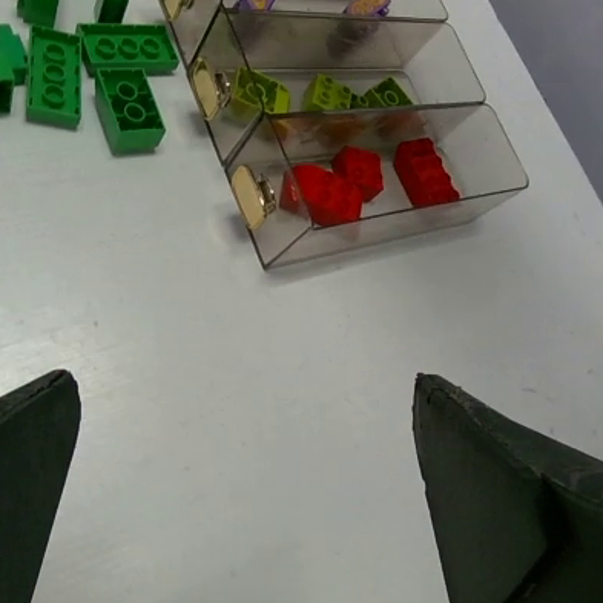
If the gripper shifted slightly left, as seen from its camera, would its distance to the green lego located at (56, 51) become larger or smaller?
Smaller.
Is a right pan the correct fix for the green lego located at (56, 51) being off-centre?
No.
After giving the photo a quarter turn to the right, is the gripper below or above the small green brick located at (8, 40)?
Below.
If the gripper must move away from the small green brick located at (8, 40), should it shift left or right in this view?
Right.
